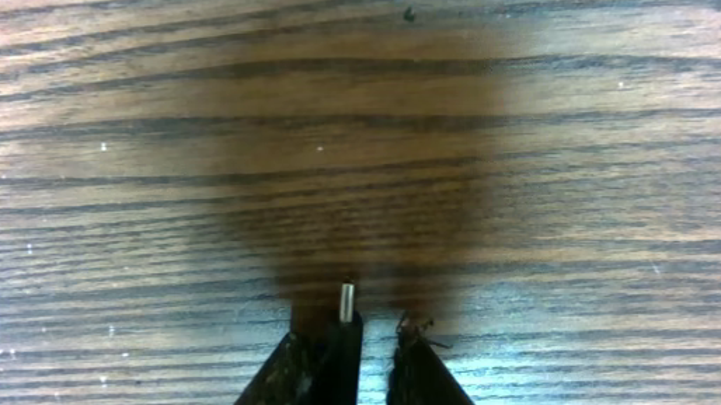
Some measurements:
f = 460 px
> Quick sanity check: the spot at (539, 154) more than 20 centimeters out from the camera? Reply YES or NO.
NO
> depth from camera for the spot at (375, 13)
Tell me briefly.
In camera coordinates, the spot at (375, 13) has a depth of 7.5 centimeters.
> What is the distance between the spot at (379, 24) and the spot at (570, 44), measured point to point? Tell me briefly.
The straight-line distance between the spot at (379, 24) and the spot at (570, 44) is 3.2 centimeters.
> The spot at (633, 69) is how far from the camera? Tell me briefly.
The camera sees the spot at (633, 69) at a depth of 7.6 centimeters.
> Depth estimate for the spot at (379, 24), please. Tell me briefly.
The spot at (379, 24) is at a depth of 7.6 centimeters.
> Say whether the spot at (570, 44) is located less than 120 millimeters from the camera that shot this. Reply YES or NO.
YES
